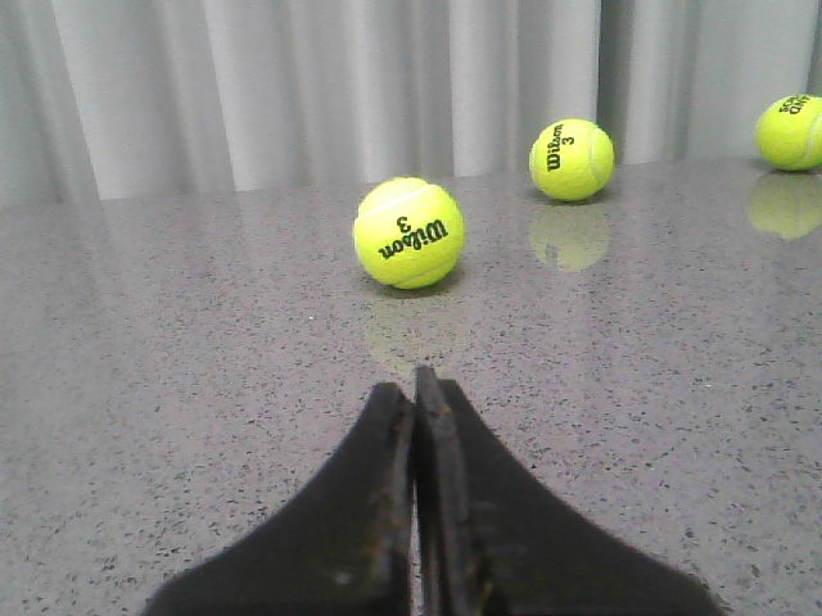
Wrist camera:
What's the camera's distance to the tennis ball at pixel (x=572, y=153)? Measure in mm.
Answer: 498
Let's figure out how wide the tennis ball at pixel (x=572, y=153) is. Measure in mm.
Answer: 65
